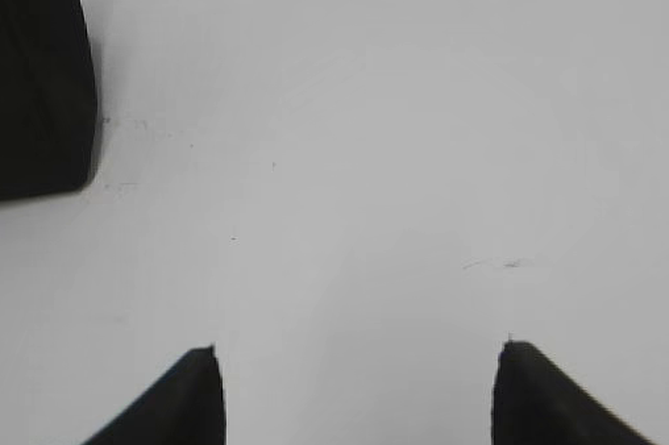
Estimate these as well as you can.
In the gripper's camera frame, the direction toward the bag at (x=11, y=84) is up.
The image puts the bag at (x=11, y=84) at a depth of 337 mm.
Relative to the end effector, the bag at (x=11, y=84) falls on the left.
